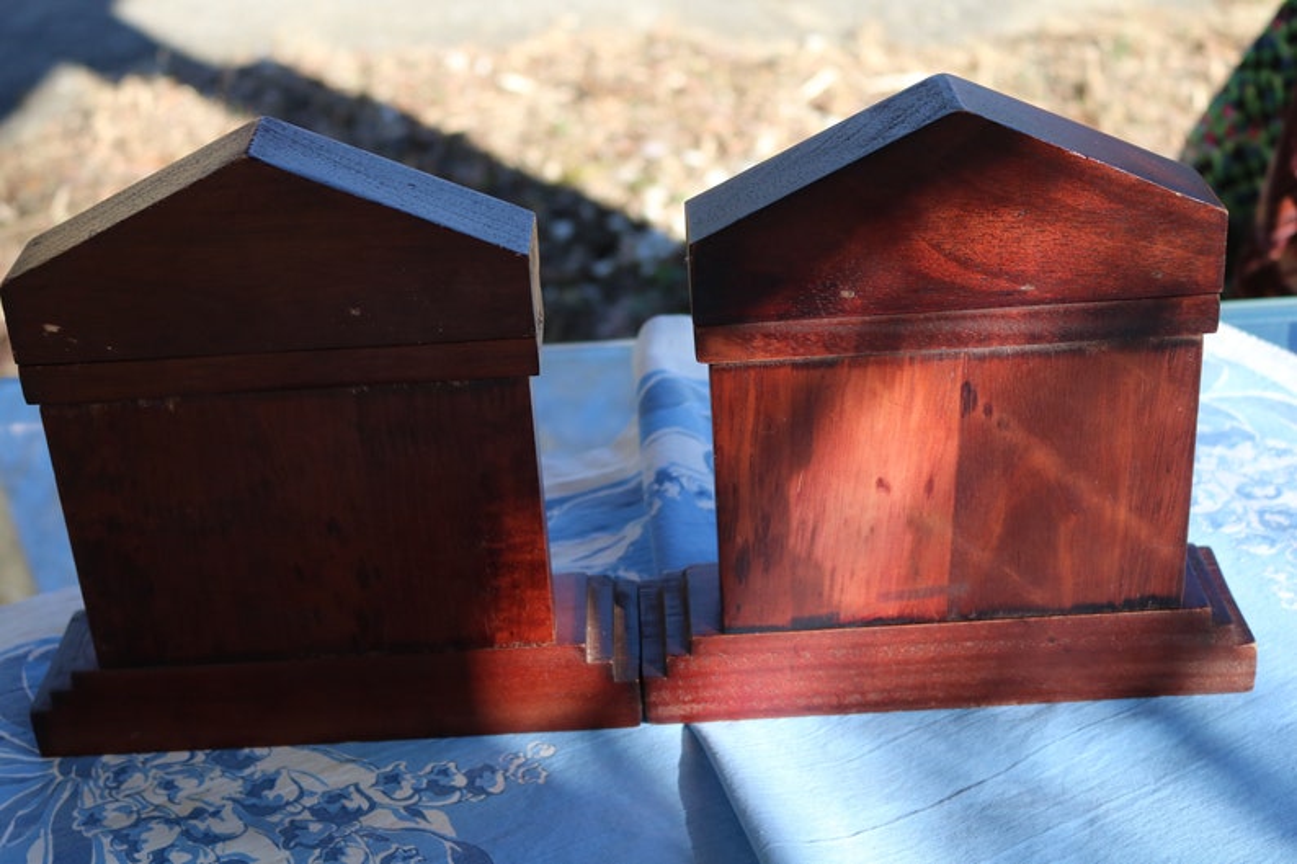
Input: What's the physical length of the flat wooden base plate at (958, 659)? I need it in meters. Number only.
Output: 0.180
Input: Quick one: is the wooden bookend at (954, 418) under 0.4 m wide? (yes/no)
Output: yes
Input: The gabled top at (951, 218): how long? I need it in meters. Number only.
Output: 0.144
